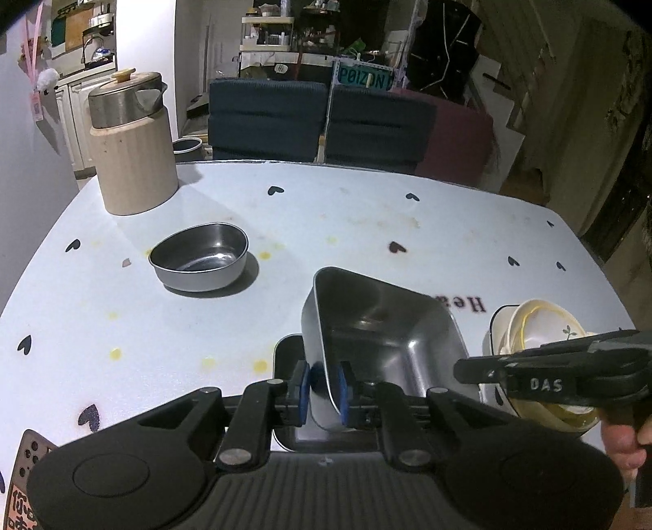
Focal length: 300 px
the beige ribbed container at (133, 163) depth value (m):
0.344
the small round steel bowl at (200, 259) depth value (m):
0.349
the square steel tray at (379, 326) depth value (m):
0.219
